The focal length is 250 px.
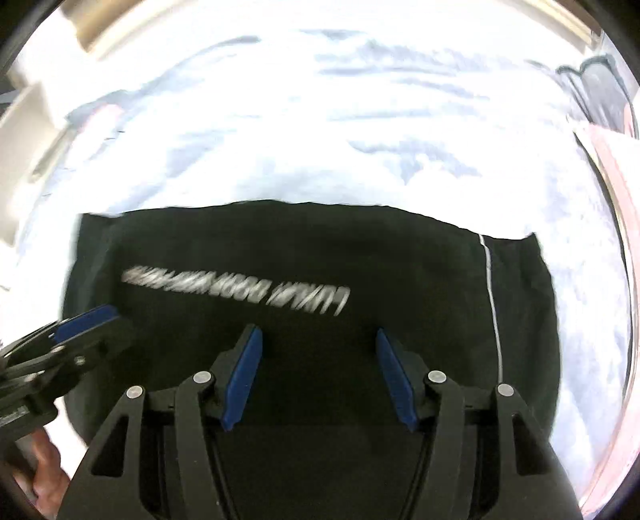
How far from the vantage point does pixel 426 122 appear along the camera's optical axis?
0.796ft

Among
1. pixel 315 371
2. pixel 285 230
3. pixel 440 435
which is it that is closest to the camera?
pixel 440 435

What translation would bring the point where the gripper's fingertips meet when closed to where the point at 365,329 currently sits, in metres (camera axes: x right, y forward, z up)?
(0.024, 0.007, 0.001)

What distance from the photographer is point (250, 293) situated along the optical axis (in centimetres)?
14.5

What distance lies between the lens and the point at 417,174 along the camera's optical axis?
0.718 feet

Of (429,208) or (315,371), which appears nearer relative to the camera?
(315,371)

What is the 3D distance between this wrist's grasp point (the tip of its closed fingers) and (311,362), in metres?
0.017

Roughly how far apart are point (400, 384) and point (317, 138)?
25.4 centimetres

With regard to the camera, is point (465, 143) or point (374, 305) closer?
point (374, 305)

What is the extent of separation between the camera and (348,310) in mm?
140

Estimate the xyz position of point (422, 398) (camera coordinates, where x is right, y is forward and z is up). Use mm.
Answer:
(33, 68, -43)

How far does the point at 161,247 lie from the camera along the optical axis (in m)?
0.163

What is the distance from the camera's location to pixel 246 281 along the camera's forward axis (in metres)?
0.148

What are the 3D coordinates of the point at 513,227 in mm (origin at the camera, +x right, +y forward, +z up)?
(192, 187, 40)

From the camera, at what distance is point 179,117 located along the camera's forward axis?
313mm

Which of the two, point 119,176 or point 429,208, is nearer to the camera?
point 429,208

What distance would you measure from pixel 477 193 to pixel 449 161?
4.6 cm

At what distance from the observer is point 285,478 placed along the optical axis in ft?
0.336

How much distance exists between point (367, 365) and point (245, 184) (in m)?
0.210

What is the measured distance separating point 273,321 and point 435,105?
1.068 ft

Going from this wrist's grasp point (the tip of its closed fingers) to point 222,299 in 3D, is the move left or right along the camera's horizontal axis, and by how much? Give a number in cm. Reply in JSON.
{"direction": "left", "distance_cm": 6.1}

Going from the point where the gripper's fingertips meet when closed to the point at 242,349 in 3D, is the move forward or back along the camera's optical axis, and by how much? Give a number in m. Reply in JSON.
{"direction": "back", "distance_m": 0.034}

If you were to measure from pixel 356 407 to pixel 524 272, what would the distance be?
0.577 feet

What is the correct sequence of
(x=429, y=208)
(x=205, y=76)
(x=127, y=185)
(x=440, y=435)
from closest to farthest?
(x=440, y=435), (x=429, y=208), (x=127, y=185), (x=205, y=76)

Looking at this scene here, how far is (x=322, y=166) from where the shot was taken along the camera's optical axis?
0.234 meters

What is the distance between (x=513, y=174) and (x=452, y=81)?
0.193m

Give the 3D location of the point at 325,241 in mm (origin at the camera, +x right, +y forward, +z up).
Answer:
(3, 157, 16)
